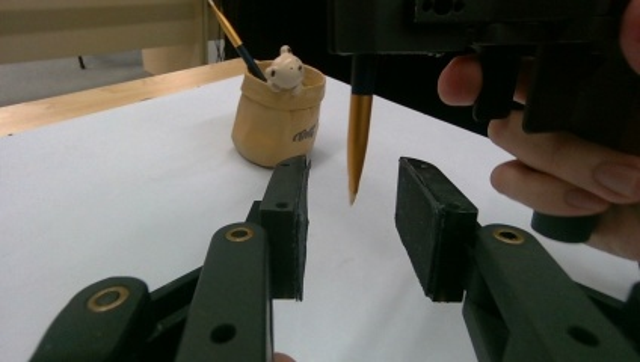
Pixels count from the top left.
Can the hand, opened 0.45 in, get around the small figurine?
Options: No | Yes
No
